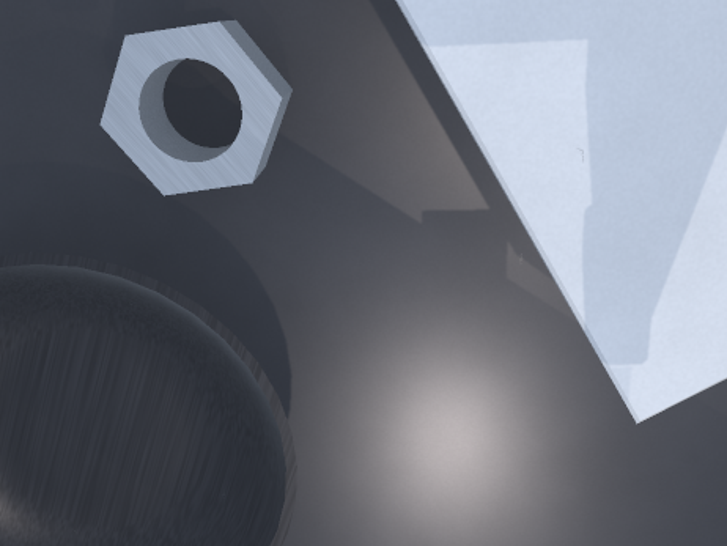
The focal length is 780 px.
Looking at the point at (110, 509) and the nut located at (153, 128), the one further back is the point at (110, 509).
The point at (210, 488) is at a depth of 240 mm.
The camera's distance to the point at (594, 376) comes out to 230 mm.
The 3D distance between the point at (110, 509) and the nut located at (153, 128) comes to 121 mm.
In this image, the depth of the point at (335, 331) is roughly 228 mm.
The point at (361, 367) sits 232 mm from the camera.
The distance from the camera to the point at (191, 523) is 244 mm.
